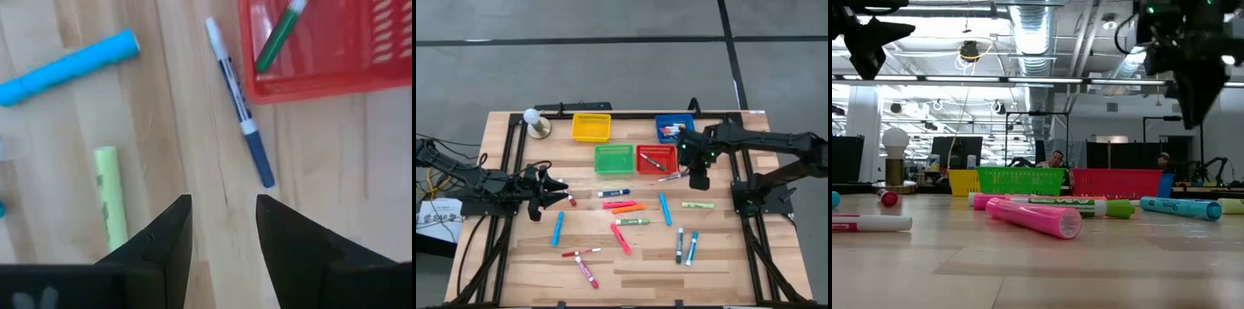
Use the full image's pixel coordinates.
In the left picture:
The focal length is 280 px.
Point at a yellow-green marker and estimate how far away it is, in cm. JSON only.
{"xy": [110, 207], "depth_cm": 22.5}
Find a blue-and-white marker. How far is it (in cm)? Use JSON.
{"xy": [240, 107], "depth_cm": 21.1}
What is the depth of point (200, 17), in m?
0.21
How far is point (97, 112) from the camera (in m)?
0.22
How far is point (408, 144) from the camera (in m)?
0.22
